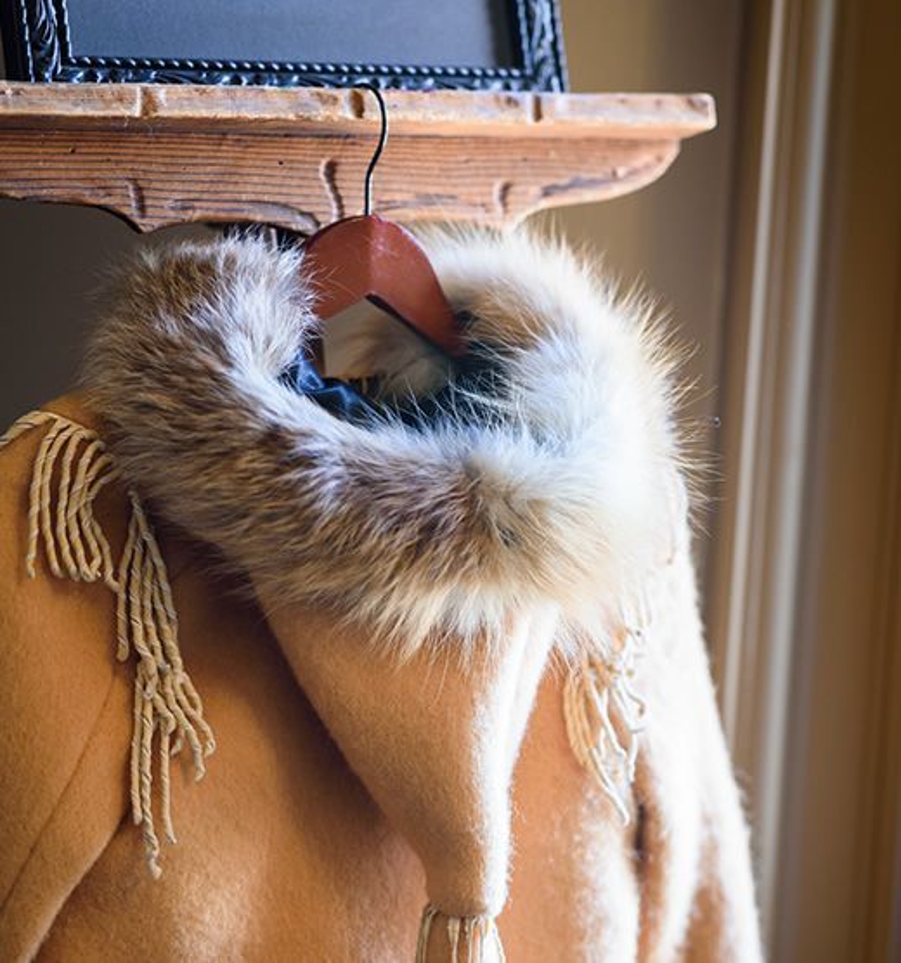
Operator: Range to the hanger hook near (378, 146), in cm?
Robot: 96.6
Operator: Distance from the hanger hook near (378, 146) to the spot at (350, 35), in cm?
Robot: 8.2
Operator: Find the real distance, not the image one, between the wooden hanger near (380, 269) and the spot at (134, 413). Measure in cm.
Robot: 16.0
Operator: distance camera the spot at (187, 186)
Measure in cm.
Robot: 97.6
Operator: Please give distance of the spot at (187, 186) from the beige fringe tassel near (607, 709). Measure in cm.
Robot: 35.4
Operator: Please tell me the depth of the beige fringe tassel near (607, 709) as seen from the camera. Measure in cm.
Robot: 100.7
